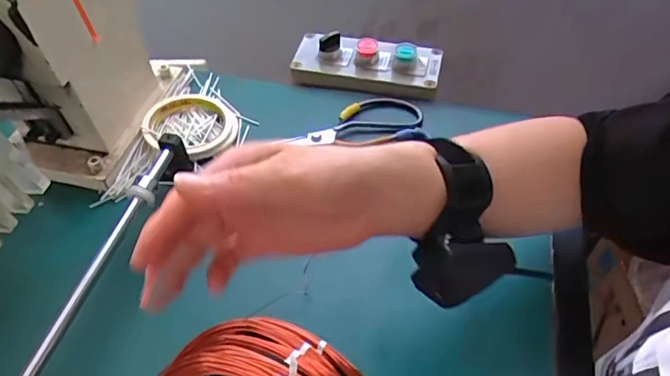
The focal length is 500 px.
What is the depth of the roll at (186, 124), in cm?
52.8
